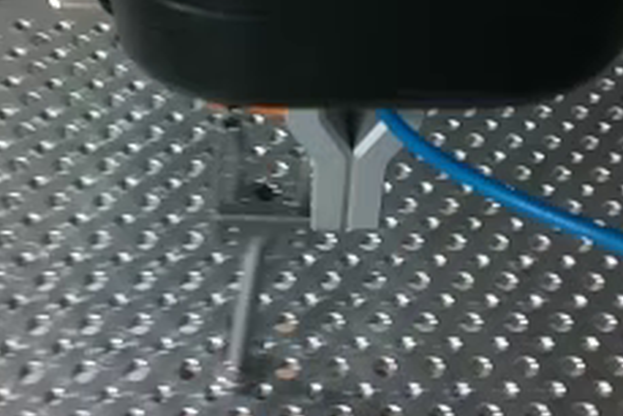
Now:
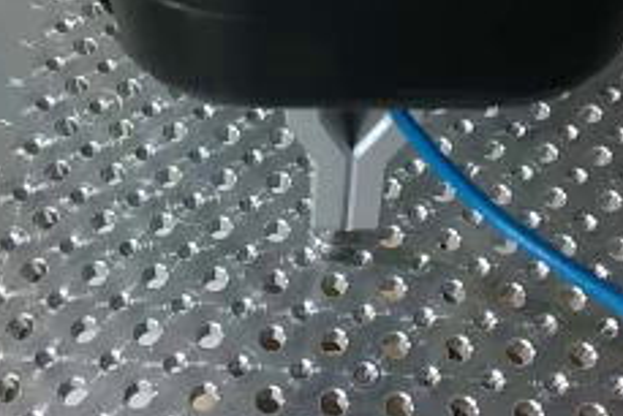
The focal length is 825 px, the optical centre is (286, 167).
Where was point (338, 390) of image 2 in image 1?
out of view
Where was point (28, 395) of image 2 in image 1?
out of view
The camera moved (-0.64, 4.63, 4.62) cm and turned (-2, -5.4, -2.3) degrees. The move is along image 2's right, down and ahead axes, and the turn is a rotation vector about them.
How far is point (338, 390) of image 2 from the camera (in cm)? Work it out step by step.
Same point in image 1: out of view, so can't triangulate
Estimated depth: about 25.8 cm
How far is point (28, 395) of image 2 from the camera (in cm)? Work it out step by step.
Same point in image 1: out of view, so can't triangulate
Estimated depth: about 25.3 cm
